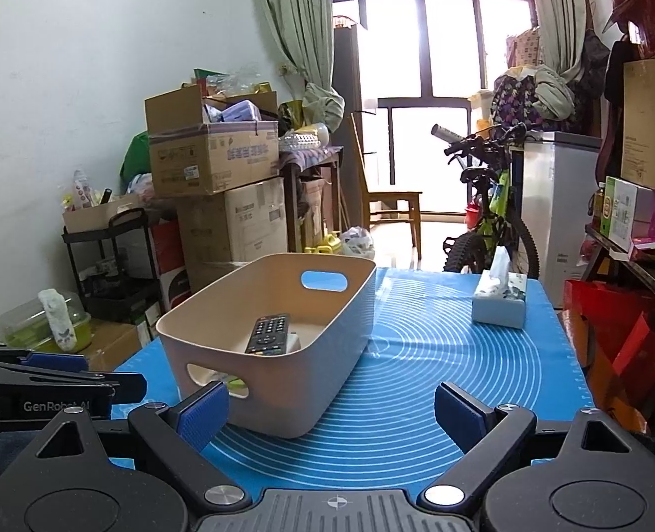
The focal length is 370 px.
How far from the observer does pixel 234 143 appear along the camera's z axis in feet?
4.017

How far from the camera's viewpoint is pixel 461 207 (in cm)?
336.4

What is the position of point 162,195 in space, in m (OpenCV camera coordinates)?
(-0.582, -0.261, 1.222)

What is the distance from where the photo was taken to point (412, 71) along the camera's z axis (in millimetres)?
3035

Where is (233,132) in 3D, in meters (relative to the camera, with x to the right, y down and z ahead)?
(-0.324, -0.465, 1.205)

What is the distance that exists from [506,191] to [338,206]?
1.140m

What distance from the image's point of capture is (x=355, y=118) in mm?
2602

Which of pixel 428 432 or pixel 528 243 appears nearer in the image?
pixel 428 432

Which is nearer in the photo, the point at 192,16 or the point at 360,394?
the point at 360,394

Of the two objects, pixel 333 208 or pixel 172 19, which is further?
pixel 333 208

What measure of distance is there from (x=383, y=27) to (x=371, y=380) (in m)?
3.469

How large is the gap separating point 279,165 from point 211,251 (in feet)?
1.558

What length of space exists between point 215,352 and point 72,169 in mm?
1436

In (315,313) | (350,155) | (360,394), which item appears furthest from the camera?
(350,155)

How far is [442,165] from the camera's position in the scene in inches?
129.70

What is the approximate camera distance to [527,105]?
1861 millimetres

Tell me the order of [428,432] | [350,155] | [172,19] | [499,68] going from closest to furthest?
[428,432] → [172,19] → [350,155] → [499,68]

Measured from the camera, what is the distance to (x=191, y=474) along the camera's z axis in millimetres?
60

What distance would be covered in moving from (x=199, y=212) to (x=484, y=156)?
1.210 m

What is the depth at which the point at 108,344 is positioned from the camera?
1.048 meters

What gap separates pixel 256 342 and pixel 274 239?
3.697 ft

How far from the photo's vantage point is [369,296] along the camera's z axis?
51.0 centimetres

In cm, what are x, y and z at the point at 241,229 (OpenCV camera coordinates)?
(-30.9, -13.4, 132.4)
